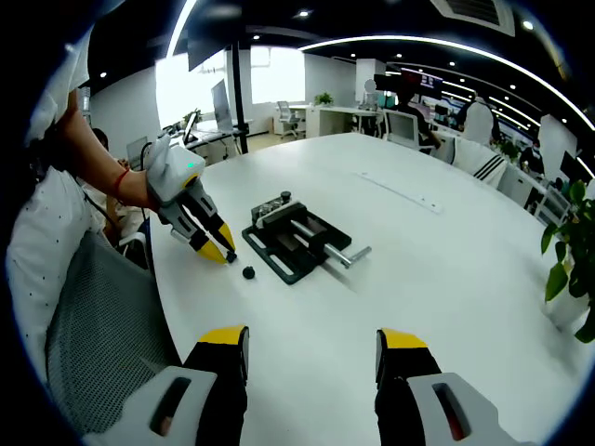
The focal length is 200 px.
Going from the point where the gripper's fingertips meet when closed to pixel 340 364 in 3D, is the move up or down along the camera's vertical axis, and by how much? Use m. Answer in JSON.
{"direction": "down", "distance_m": 0.084}

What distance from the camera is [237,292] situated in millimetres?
263

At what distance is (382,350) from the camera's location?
0.079m

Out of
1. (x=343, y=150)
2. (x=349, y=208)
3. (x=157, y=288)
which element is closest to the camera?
(x=157, y=288)

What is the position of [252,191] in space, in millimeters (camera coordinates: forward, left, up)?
(493, 143, 114)

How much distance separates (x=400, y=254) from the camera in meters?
0.318

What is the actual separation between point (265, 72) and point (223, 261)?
4925 mm

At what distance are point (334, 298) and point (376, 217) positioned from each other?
219 millimetres

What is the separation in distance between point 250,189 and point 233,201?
0.226ft

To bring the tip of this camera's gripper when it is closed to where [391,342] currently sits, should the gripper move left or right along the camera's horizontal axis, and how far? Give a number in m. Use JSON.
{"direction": "right", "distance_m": 0.039}

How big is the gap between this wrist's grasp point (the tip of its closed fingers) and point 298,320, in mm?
117

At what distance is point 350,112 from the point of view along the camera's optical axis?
294.3cm

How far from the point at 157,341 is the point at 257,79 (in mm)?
4937

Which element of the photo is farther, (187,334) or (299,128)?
(299,128)

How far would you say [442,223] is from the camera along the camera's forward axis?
0.386 metres

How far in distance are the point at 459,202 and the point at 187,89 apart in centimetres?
463.2

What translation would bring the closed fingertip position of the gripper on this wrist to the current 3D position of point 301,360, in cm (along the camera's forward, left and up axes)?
(6.5, 1.0, -8.0)

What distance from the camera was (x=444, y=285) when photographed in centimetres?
25.8

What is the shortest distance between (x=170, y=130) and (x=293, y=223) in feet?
11.553

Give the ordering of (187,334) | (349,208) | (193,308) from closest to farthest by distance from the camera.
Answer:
(187,334) < (193,308) < (349,208)

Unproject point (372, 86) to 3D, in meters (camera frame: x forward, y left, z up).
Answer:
(2.979, -1.311, 2.995)

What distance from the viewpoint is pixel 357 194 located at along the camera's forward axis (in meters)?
0.475

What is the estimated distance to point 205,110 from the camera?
3117mm

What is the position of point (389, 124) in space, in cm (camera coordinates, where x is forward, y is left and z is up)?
(185.7, -93.4, 126.2)

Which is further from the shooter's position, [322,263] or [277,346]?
[322,263]

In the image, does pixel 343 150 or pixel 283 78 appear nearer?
pixel 343 150

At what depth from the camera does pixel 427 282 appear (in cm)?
26.6
